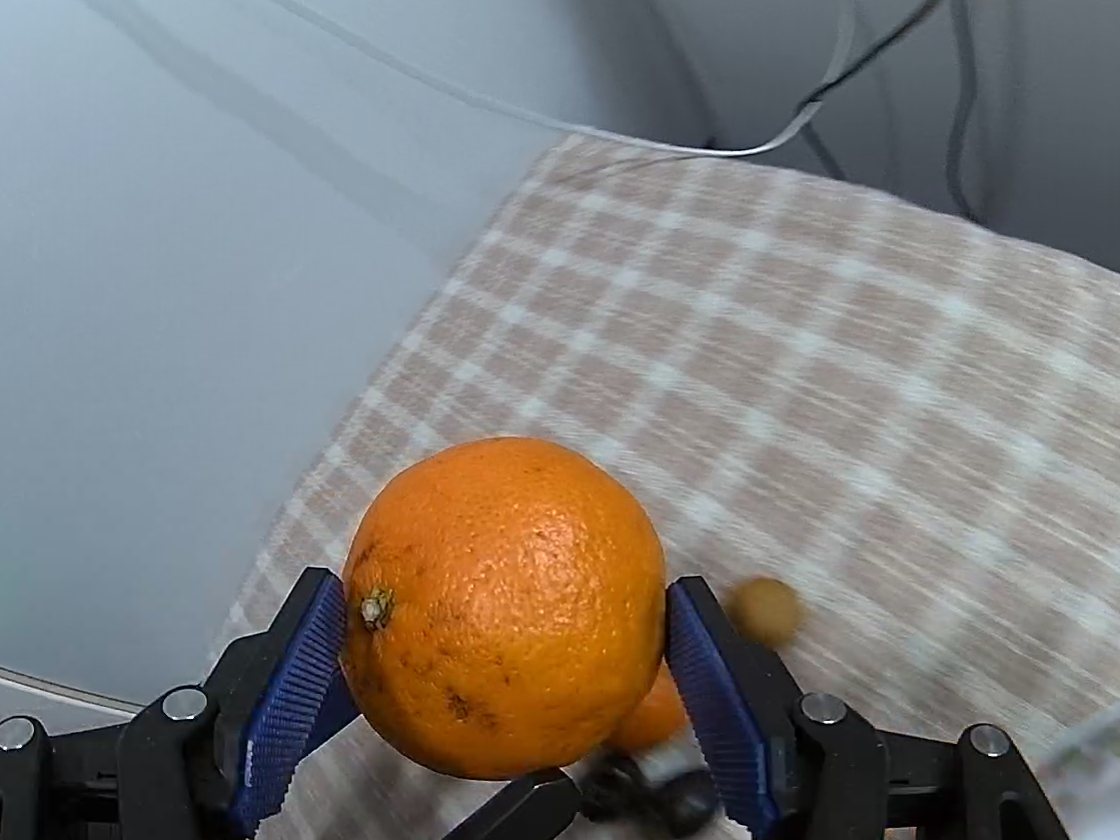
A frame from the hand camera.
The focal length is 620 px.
Prompt: width check, the orange vs 2cm: is it wider
(Y/N)
Response: Y

Prompt: The orange — depth in cm?
Response: 9.9cm

Prompt: From this vantage point, how far off is the checked cloth in cm?
Response: 20.0cm

